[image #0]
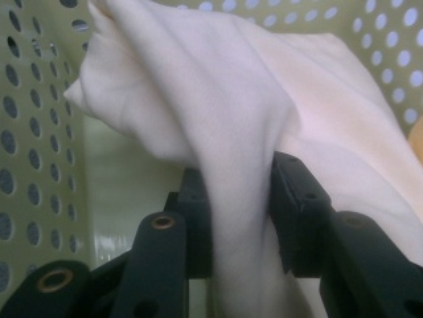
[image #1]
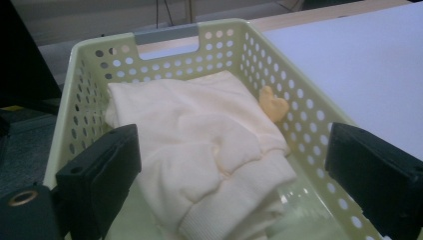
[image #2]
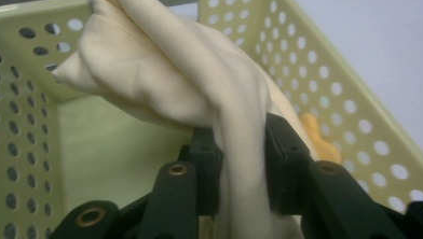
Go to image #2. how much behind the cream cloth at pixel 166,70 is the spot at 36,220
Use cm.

4.6 centimeters

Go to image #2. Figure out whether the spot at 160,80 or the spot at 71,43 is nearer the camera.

the spot at 160,80

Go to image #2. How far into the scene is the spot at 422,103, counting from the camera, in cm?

24.5 centimeters

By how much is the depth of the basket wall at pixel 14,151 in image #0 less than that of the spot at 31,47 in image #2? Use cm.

6.2 centimeters

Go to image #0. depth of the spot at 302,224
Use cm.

7.3 centimeters

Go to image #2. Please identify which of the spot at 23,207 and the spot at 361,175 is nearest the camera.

the spot at 23,207

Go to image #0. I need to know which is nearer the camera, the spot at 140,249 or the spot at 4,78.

the spot at 140,249

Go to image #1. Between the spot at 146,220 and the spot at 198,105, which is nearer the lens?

the spot at 146,220

